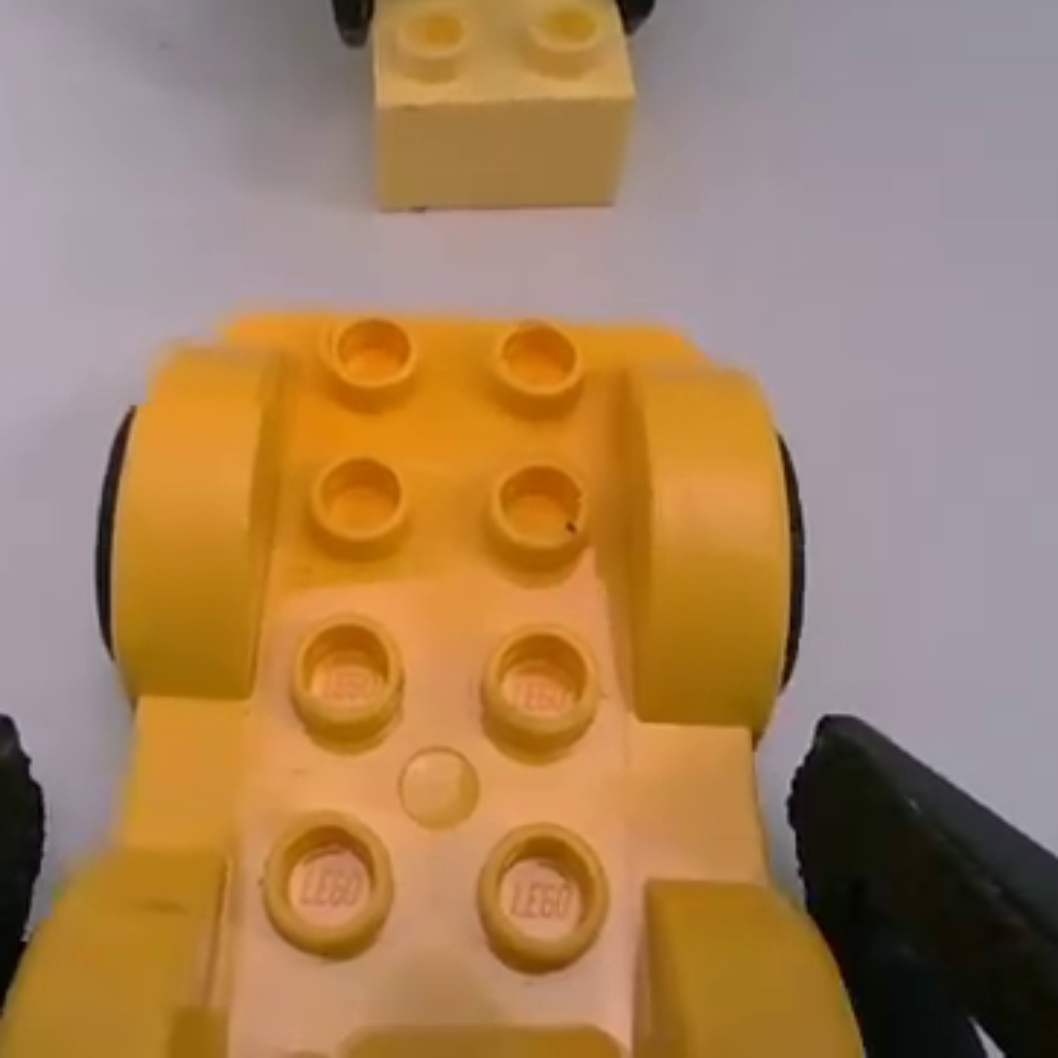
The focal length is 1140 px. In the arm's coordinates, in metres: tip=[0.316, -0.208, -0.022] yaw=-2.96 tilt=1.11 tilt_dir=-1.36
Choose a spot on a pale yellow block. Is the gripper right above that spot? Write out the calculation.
Pale yellow block: pixel (505, 94)
Going straight down, the gripper lands at: (409, 781)
Error right in the picture ≈ 0.012 m
Error up in the picture ≈ 0.079 m
Picture right, in the arm's axes = (cos(yaw), sin(yaw)) = (cos(-2.96), sin(-2.96)) = (-0.984, -0.181)
Picture up, in the arm's axes = (-sin(yaw), cos(yaw)) = (0.181, -0.984)
Move = error right * picture right + error up * picture up = 0.012 * (-0.984, -0.181) + 0.079 * (0.181, -0.984) = (0.002, -0.080) m
Target = tip + move = (0.316, -0.208) + (0.002, -0.080) = (0.318, -0.288) m
Length of the move = sqrt(0.002^2 + (-0.080)^2) = 0.080 m
Lined up (within 0.02 m)? 0.080 >= 0.02, so no
